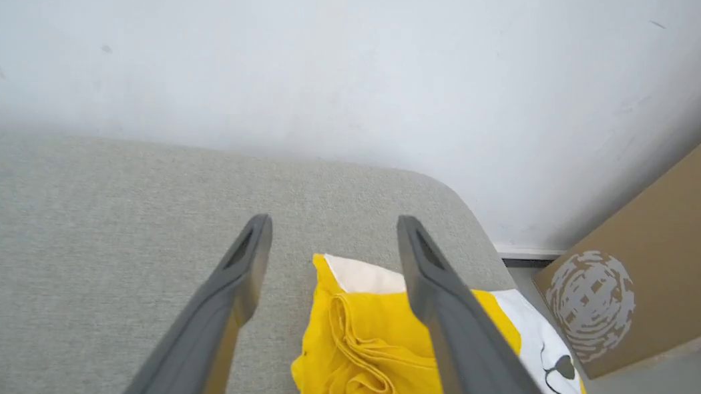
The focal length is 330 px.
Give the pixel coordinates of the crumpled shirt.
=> <364, 343>
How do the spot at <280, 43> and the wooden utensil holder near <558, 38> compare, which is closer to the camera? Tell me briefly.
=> I can't spot any wooden utensil holder.
